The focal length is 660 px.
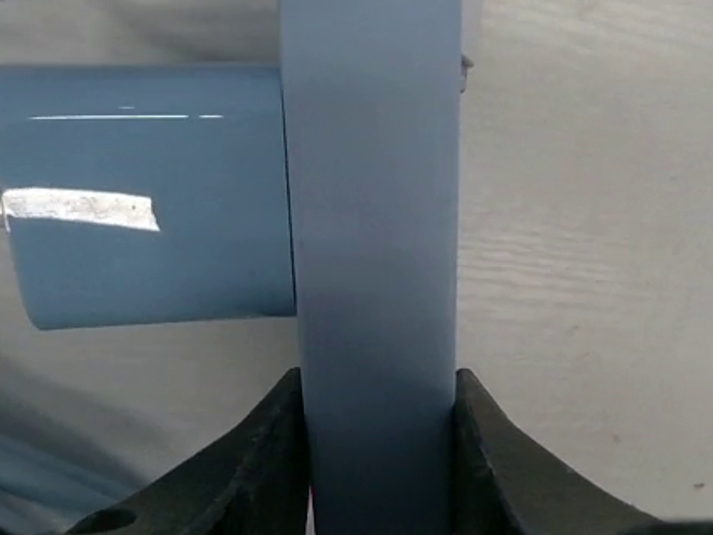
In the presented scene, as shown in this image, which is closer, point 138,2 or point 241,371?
point 138,2

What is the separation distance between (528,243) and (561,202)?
0.47 inches

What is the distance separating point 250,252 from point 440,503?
5.8 centimetres

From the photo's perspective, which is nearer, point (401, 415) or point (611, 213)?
point (401, 415)

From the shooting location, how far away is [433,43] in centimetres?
9.6

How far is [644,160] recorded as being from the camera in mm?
147

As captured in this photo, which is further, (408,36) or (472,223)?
(472,223)

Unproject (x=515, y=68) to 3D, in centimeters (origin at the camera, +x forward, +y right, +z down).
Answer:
(13.8, 3.4, -4.2)

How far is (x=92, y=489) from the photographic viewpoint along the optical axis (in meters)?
0.161

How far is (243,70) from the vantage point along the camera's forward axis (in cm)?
10.4

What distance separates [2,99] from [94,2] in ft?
0.120

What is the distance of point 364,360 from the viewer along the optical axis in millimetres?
112

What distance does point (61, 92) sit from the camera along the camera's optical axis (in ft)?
0.339

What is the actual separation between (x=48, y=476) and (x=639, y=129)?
15.7 cm

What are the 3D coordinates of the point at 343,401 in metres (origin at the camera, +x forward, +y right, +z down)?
(0.114, -0.002, 0.023)

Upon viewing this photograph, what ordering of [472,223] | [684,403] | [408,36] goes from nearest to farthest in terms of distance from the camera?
[408,36] → [472,223] → [684,403]

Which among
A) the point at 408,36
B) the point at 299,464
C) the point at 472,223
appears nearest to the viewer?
the point at 408,36

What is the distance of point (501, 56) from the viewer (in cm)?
13.8

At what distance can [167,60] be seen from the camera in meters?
0.134

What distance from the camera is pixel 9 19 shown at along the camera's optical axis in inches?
5.12

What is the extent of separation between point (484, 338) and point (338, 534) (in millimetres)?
59

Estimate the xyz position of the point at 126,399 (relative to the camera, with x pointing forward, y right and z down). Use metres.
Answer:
(0.157, -0.052, 0.030)
